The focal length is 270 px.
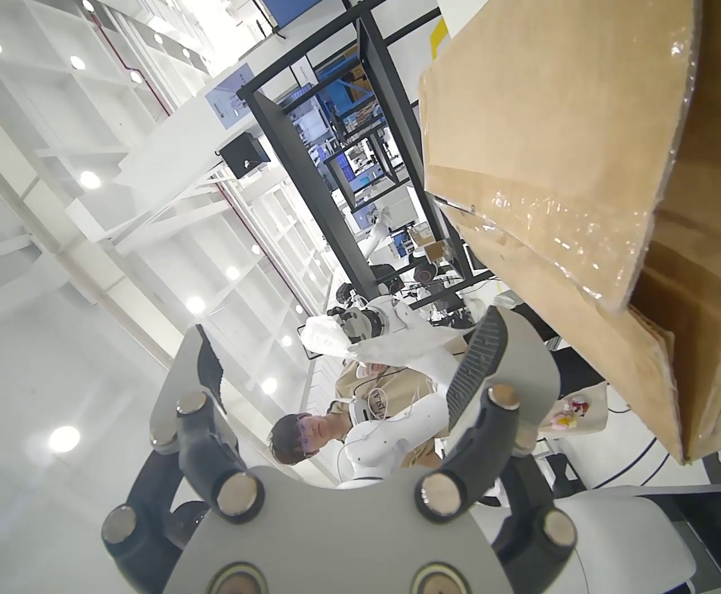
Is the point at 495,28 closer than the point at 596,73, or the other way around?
the point at 596,73

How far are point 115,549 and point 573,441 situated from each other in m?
2.531

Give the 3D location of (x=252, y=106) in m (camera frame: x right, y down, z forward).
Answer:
(-0.255, -0.481, 0.669)

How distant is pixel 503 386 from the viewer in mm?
76

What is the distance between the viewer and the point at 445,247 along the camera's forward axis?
3.381 ft

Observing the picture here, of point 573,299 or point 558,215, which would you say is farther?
point 573,299

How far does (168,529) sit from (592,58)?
18.3 cm

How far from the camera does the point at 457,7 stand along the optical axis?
1.384ft

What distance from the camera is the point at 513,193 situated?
0.149 m

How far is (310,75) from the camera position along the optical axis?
3004 millimetres

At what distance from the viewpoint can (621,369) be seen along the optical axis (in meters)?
0.142

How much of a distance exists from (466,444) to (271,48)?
4.261 metres

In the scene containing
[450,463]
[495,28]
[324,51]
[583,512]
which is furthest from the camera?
[324,51]

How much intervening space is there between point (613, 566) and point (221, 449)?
577 mm

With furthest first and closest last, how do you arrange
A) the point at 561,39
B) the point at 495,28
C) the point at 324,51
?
the point at 324,51, the point at 495,28, the point at 561,39

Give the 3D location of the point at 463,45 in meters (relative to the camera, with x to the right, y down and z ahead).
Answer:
(0.071, -0.159, 0.160)

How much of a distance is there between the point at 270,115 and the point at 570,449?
2616 mm

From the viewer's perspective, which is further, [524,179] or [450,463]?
[524,179]

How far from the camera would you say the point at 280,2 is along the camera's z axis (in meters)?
2.646

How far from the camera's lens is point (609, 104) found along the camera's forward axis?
0.250 feet

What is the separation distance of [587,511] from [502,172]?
572mm

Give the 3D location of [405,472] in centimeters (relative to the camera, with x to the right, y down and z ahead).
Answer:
(1.2, 4.2, 6.2)

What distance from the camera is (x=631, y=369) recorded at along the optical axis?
0.129 meters
